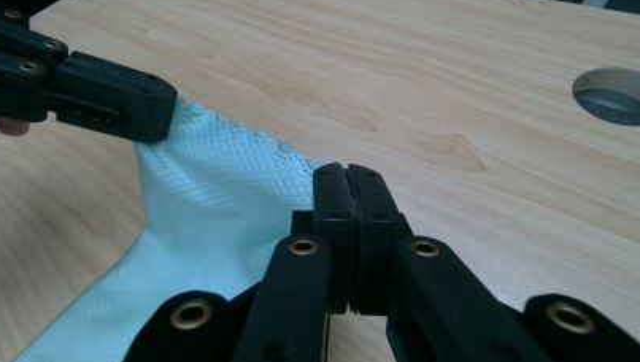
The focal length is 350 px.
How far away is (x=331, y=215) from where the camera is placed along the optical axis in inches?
3.19

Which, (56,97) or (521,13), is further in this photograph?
(521,13)

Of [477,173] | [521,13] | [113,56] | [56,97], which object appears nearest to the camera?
[56,97]

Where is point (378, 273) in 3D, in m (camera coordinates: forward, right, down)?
(0.080, 0.014, 0.021)

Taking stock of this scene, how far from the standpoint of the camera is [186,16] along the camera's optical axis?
1.101 ft

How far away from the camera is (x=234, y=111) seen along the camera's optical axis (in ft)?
0.817

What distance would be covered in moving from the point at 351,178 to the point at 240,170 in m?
0.052

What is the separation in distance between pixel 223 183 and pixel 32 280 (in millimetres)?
149

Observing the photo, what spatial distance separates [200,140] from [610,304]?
0.184 meters

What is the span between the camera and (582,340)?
0.172 feet

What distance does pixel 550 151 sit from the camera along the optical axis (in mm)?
191

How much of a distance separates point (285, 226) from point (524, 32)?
0.755 feet

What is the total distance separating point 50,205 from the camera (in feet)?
0.746

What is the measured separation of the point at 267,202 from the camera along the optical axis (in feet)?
0.440

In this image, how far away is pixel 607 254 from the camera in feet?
0.514

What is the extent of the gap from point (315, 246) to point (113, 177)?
0.214m

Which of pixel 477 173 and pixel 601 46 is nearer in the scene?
pixel 477 173

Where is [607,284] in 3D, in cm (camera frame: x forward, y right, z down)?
(15.0, 12.5, 4.5)

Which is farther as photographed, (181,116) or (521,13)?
(521,13)

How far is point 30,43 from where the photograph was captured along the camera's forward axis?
0.126 metres

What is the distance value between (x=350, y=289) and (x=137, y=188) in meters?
0.191

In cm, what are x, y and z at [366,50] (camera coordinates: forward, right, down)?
(26.3, 3.5, -10.0)

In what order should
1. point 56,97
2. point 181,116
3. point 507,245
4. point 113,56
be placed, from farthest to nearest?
point 113,56 > point 507,245 > point 181,116 > point 56,97
